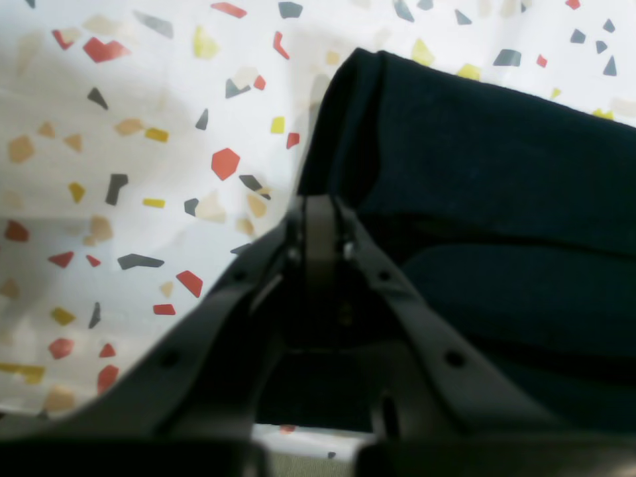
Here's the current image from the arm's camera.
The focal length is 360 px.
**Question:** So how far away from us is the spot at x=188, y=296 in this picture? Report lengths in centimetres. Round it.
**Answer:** Roughly 17 centimetres.

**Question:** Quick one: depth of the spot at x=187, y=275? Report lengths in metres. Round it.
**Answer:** Roughly 0.17 metres.

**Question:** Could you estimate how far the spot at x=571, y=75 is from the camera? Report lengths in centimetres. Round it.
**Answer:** Roughly 18 centimetres.

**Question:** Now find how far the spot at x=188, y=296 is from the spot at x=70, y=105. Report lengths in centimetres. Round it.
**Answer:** Roughly 10 centimetres.

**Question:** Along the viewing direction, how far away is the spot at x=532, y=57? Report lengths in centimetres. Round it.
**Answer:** Roughly 18 centimetres.

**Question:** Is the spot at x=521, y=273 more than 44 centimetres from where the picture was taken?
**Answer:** No.

